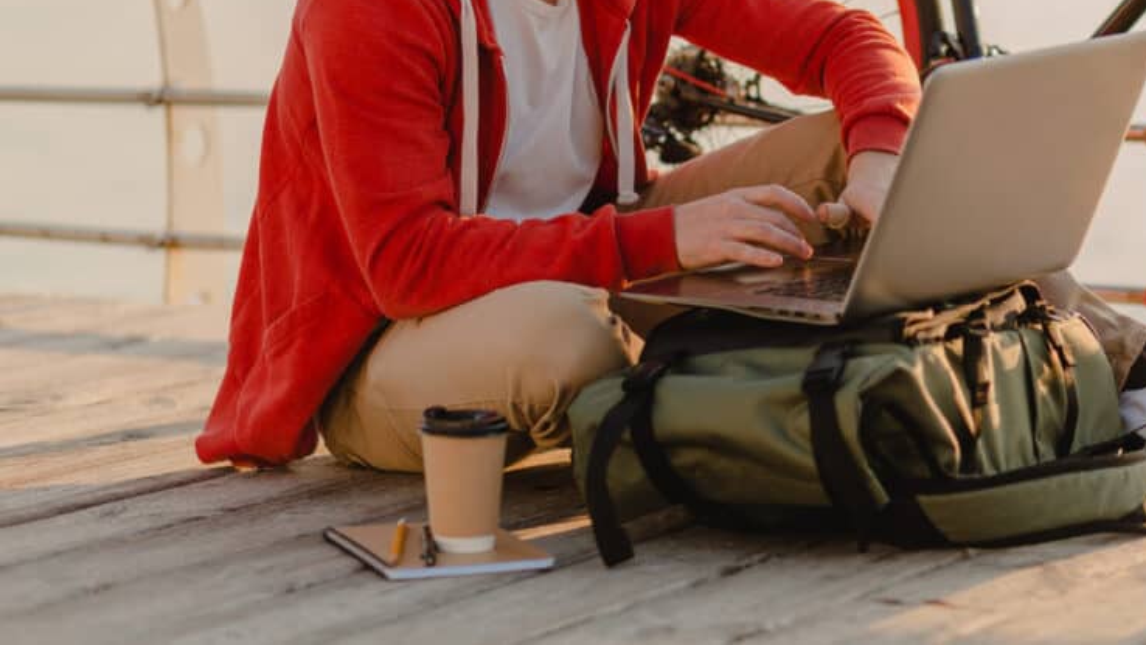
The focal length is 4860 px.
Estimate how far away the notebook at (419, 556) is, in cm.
503.6
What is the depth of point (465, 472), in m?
5.014
